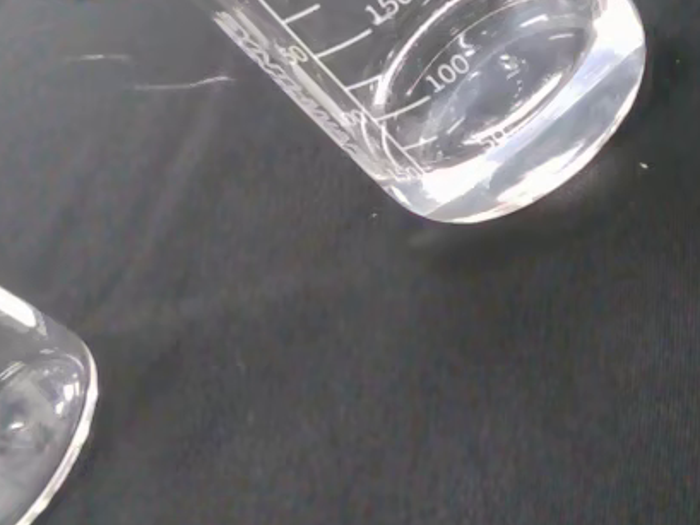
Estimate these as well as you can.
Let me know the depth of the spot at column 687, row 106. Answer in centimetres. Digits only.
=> 19
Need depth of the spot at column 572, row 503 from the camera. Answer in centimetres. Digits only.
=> 16
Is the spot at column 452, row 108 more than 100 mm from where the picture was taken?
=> yes
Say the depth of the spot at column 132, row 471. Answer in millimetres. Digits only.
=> 236
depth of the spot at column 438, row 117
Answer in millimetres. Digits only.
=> 193
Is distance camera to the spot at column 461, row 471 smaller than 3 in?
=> no
